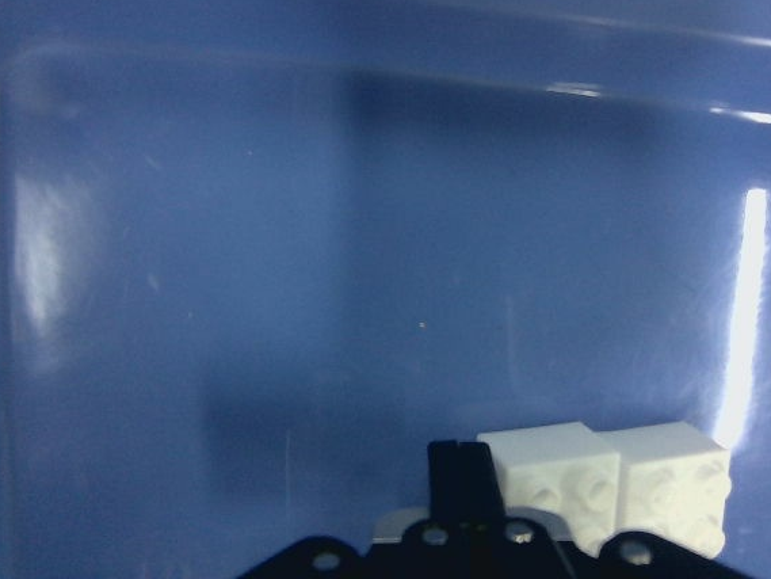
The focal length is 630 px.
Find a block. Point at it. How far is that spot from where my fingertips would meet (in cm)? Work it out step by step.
Where the fingertips would meet: at (457, 481), depth ≈ 16.0 cm
Block: at (560, 469), depth ≈ 15.5 cm
Forward = object depth − fingertip depth = 15.5 − 16.0 = -0.5 cm
Right of the fingertips ≈ 2.5 cm
Down from the fingertips ≈ -0.5 cm
Straight-line distance = √(forward² + right² + down²) = √((-0.5)² + 2.5² + (-0.5)²) = 2.6 cm
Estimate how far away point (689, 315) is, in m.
0.185
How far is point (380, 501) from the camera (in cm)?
16.6
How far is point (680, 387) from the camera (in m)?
0.188
